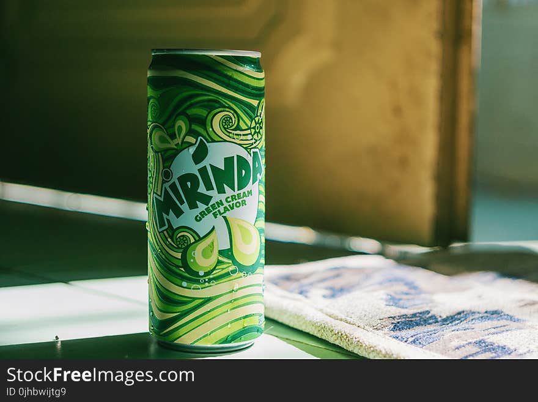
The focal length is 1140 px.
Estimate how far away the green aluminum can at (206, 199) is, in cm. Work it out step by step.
Endpoints: (206, 50), (206, 352)
True size ≈ 14.3 cm
Size in pixels = 352 − 50 = 302 px
Depth = focal length × true size ÷ size in pixels = 1140 × 14.3 ÷ 302 = 54.0 cm
